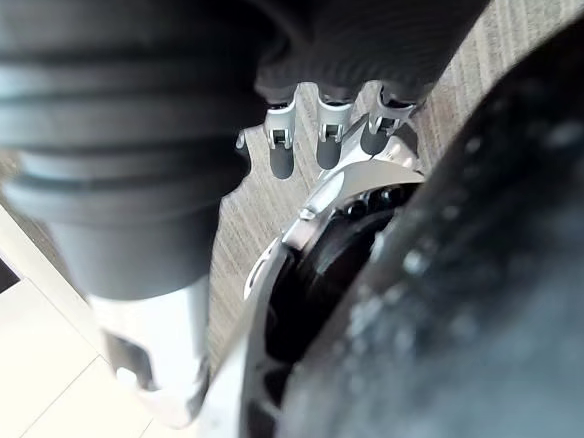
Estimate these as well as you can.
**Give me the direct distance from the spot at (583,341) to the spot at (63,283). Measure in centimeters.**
142.9

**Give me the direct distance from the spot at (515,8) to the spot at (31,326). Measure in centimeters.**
146.7

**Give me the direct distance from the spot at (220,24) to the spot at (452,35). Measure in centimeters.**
6.0

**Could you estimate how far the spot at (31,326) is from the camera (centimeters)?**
98.5

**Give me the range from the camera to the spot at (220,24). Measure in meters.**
0.046

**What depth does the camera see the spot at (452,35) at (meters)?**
0.076

